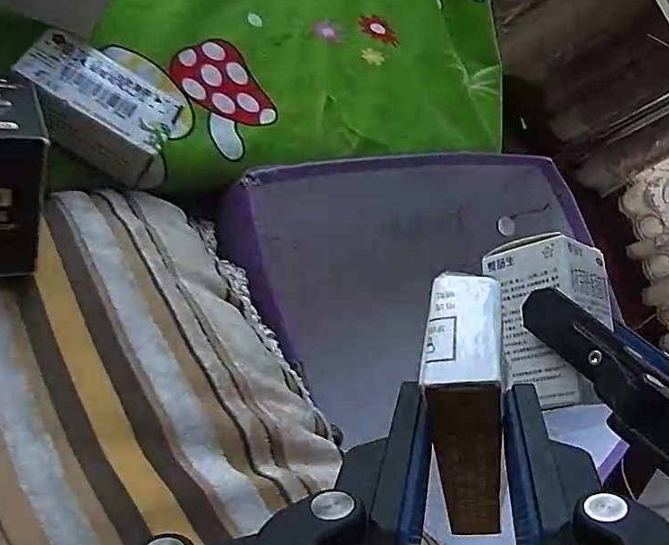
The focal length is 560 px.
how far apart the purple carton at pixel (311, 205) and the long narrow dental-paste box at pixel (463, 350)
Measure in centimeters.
about 22.6 centimetres
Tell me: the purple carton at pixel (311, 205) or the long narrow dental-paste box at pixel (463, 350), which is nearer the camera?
the long narrow dental-paste box
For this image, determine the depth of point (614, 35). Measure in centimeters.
about 145.7 centimetres
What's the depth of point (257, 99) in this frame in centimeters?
about 28.7 centimetres
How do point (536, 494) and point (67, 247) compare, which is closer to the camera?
point (536, 494)
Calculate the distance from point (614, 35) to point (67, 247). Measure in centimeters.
about 175.2 centimetres
